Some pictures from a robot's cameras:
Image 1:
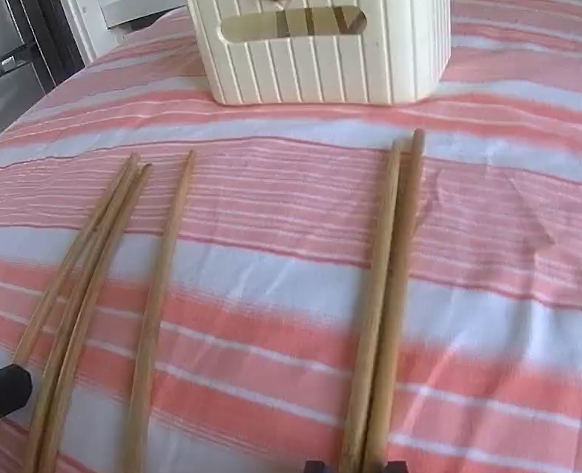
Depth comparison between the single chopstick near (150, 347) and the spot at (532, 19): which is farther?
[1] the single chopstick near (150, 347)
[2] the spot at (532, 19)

[2] the spot at (532, 19)

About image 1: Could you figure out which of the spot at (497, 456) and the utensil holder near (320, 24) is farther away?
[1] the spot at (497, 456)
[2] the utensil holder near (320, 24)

[2] the utensil holder near (320, 24)

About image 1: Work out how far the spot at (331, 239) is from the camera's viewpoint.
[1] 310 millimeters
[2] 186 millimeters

[2] 186 millimeters

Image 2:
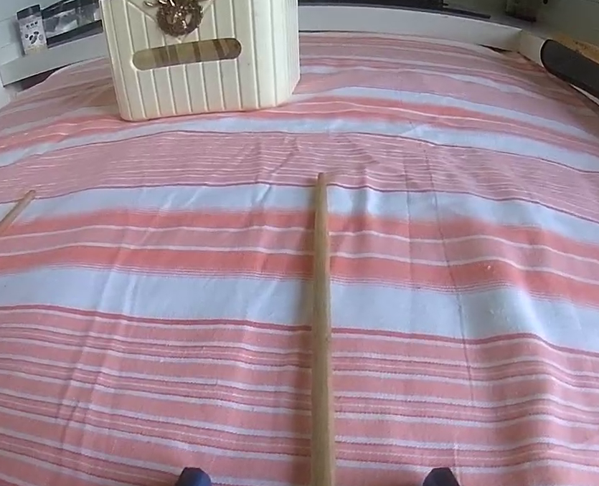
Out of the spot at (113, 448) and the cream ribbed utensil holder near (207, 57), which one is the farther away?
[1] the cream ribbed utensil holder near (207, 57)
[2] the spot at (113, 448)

[1] the cream ribbed utensil holder near (207, 57)

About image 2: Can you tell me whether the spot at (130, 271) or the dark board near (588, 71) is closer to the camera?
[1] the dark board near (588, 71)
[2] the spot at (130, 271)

[2] the spot at (130, 271)

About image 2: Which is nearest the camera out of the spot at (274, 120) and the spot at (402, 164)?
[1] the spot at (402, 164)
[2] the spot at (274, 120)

[1] the spot at (402, 164)

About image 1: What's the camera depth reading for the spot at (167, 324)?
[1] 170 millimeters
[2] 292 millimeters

[1] 170 millimeters

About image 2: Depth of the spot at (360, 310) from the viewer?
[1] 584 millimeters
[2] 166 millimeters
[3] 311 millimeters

[2] 166 millimeters

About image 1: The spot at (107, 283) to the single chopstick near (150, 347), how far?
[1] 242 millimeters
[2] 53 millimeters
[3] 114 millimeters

[2] 53 millimeters

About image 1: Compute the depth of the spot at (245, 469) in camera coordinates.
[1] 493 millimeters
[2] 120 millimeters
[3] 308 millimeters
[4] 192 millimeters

[2] 120 millimeters

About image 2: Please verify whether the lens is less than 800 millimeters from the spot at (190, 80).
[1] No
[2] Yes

[2] Yes

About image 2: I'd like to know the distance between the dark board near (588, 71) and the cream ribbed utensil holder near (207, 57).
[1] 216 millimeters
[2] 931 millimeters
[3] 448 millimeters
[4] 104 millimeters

[3] 448 millimeters

